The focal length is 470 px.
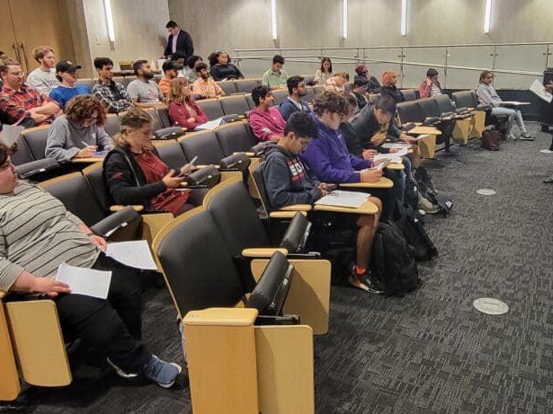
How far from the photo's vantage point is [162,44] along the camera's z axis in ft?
34.7

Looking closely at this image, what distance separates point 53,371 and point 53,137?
1.98m

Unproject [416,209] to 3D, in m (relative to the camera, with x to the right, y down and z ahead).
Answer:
(1.20, 0.02, 3.97)

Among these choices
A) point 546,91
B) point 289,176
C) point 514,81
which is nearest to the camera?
point 289,176

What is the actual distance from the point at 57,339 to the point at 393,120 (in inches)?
153

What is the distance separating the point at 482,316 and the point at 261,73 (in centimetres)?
1059

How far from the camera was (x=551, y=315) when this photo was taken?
2.53 m

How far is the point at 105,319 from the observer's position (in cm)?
196

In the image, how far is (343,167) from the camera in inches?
129

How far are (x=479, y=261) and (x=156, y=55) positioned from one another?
9.13 meters

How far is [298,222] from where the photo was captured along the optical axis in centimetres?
225

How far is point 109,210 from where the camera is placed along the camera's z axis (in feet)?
9.14

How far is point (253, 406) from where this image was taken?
1.60m

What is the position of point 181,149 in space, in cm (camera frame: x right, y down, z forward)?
(-69, -42, 348)

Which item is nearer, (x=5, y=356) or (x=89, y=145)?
(x=5, y=356)

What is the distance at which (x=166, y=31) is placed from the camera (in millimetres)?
10651

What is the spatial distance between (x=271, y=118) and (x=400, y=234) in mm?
2240

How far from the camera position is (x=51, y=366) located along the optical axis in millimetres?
1873

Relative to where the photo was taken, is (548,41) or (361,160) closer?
(361,160)

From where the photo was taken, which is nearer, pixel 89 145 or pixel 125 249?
pixel 125 249

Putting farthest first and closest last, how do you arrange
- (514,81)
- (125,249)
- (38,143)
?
(514,81), (38,143), (125,249)

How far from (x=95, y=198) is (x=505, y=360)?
91.0 inches

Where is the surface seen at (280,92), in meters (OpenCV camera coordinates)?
(0.07, -1.71, 7.06)
